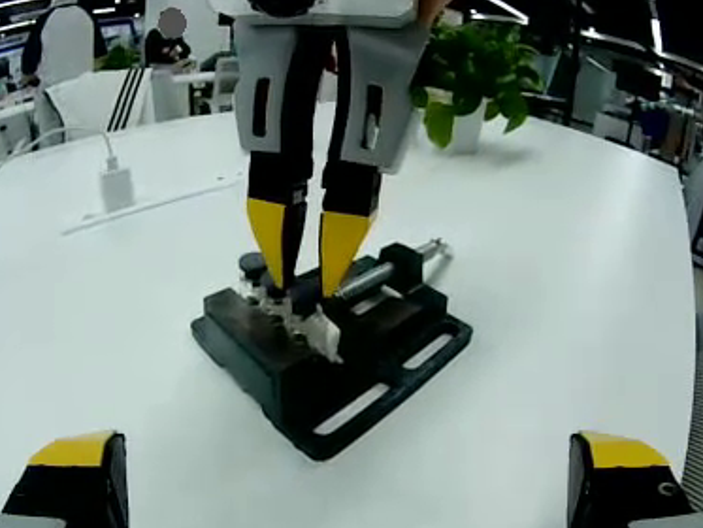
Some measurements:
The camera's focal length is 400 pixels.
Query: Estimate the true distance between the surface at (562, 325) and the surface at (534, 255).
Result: 12.3cm
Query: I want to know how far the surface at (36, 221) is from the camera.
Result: 39.2cm
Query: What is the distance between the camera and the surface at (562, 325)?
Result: 28.8cm
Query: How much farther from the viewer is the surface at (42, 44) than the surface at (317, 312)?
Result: 114.7cm
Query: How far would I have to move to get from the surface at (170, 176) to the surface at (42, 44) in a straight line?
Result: 182.8cm
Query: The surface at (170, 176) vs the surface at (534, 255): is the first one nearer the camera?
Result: no
